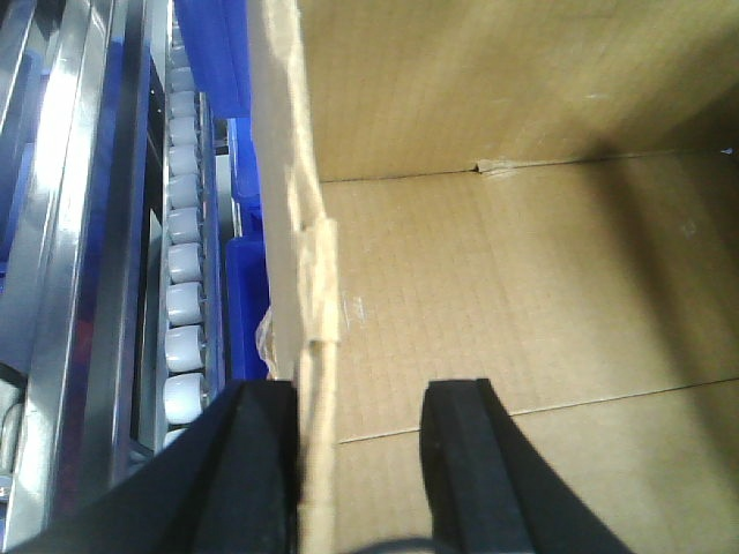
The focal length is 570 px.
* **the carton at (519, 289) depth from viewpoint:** 13.0 inches
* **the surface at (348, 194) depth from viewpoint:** 13.9 inches
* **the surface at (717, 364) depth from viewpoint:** 13.0 inches
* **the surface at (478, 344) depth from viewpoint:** 12.2 inches
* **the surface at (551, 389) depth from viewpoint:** 12.1 inches
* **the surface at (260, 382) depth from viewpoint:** 4.1 inches
